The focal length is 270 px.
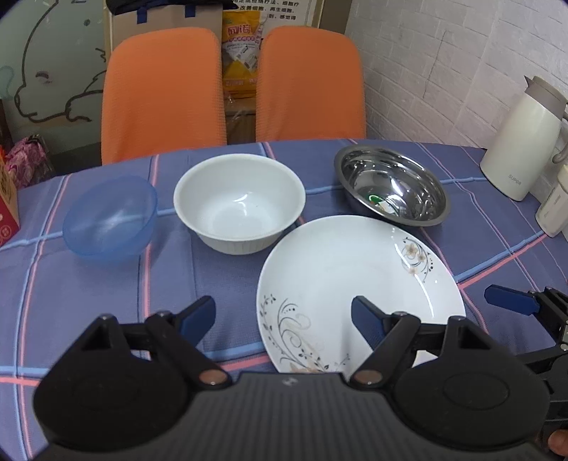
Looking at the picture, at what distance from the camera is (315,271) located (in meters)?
0.223

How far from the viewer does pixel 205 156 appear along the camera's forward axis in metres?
0.323

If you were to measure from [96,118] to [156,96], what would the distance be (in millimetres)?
732

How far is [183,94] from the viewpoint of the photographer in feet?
1.908

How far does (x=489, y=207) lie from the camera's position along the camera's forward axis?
356 mm

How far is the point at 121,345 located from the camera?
6.7 centimetres

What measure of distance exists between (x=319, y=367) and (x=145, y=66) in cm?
76.0

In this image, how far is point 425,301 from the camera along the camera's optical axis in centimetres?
21.7

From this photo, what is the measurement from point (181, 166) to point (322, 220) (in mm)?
195

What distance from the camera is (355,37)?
0.909 meters

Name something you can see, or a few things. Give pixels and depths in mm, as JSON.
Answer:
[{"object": "steel bowl", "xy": [392, 190], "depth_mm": 314}, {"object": "white bowl", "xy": [240, 202], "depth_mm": 268}, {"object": "checked tablecloth", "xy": [170, 270], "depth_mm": 212}, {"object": "floral plate", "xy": [359, 284], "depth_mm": 227}]

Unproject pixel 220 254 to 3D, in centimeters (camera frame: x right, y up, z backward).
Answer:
(-6.5, -1.7, -23.1)

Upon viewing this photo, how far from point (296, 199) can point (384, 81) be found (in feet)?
2.917

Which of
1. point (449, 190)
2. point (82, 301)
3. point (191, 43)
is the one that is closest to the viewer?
point (82, 301)

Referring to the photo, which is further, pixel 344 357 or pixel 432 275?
pixel 432 275

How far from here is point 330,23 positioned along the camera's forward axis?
92.4 centimetres

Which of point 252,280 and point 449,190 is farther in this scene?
point 449,190

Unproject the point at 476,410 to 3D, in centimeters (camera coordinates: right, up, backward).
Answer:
(4.2, -4.0, -3.9)
